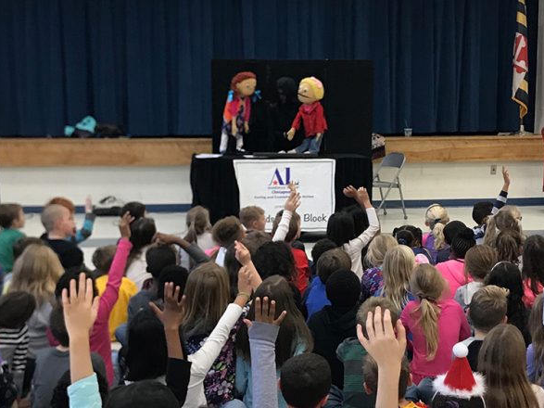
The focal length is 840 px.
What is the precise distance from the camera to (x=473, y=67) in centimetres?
1126

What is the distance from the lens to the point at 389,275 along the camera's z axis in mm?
3658

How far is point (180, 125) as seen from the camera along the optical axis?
11.0 m

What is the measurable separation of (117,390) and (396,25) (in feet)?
32.5

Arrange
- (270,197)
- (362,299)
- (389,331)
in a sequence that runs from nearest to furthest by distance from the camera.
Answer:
(389,331) → (362,299) → (270,197)

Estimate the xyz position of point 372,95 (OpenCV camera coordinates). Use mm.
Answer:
(1109, -1195, 9240)

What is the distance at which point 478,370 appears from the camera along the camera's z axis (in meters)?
2.43

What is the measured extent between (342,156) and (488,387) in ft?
20.2

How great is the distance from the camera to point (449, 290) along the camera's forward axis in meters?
3.53

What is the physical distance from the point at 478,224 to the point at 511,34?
6288mm

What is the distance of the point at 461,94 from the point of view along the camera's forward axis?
11.4m

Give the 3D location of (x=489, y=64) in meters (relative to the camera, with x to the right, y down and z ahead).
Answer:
(2.99, -1.91, 11.40)

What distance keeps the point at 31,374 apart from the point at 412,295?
64.4 inches

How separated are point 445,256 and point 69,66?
7382 millimetres

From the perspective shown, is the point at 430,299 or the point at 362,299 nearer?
the point at 430,299

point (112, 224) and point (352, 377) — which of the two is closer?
point (352, 377)

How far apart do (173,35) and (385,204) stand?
3.56 m

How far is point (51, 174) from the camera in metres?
10.6

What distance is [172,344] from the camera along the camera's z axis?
2464 millimetres

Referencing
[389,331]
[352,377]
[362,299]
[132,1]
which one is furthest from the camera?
[132,1]

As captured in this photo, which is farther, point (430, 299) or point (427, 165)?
point (427, 165)

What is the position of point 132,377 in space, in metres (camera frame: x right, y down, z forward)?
(-0.42, 0.53, 2.55)

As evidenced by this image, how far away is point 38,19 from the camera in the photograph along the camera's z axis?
425 inches
